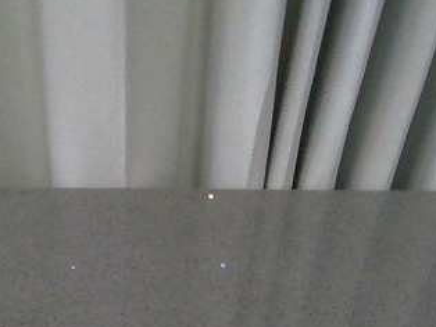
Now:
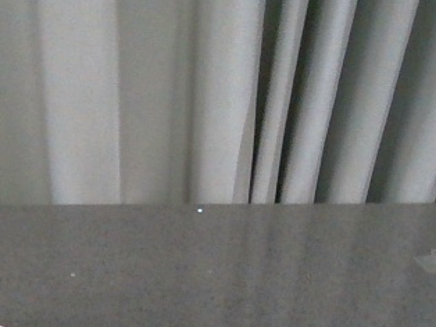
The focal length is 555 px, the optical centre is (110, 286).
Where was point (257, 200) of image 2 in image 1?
[273, 184]
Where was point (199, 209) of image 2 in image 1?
[210, 195]
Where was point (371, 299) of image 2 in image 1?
[400, 300]
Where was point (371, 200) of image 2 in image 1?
[397, 187]
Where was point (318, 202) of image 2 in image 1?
[339, 189]
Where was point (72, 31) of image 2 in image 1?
out of view
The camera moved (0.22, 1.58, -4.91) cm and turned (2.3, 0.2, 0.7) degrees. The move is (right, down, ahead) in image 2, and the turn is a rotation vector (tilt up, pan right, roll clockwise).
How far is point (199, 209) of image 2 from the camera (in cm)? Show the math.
In image 1: (210, 195)
Lens distortion: small
Without the rotation = (210, 195) rotated by (-2.3, -0.2, -0.7) degrees = (206, 217)
Parallax in y = 217 − 209 = 8 px, too small to triangulate
Depth by eye ≈ 72.4 cm
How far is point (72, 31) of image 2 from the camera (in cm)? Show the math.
In image 1: out of view, so can't triangulate
Depth by eye ≈ 60.4 cm
